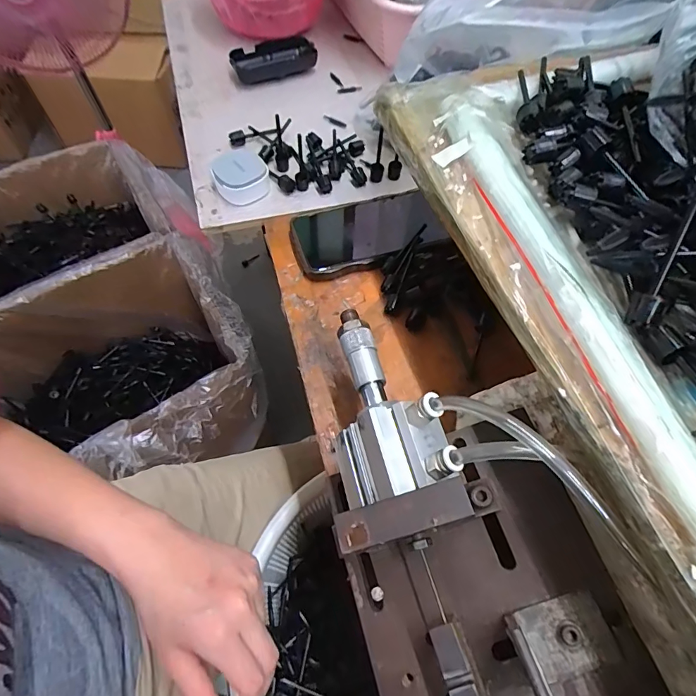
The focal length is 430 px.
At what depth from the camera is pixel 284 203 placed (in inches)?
18.13

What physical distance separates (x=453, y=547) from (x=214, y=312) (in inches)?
21.72

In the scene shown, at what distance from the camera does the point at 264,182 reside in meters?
0.450

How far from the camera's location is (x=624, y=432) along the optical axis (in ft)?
0.632

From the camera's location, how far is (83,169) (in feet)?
2.937

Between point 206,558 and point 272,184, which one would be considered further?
point 272,184

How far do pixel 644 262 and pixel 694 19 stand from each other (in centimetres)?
12.5

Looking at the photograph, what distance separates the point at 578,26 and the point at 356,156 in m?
0.256

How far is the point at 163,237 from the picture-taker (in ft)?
2.505

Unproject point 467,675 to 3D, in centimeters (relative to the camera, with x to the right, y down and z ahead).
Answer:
(6.1, 16.7, 21.7)

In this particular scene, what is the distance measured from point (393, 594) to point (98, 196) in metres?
1.031

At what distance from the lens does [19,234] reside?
91.3 cm

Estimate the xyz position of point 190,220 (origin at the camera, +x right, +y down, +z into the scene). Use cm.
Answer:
(-38.6, -31.2, 104.7)

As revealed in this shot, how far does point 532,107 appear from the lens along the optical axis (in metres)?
0.283

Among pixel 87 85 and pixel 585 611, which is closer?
pixel 585 611

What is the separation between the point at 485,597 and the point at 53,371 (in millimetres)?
879

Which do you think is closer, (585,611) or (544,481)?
(585,611)

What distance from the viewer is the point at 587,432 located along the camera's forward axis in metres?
0.201

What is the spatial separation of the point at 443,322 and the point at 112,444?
0.487 metres

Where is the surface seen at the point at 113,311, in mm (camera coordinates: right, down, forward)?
(-440, -69, 800)

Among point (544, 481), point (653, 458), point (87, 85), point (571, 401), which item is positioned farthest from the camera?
point (87, 85)

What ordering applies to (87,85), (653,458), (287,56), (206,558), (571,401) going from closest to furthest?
1. (653,458)
2. (571,401)
3. (206,558)
4. (287,56)
5. (87,85)

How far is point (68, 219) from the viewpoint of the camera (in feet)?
3.011
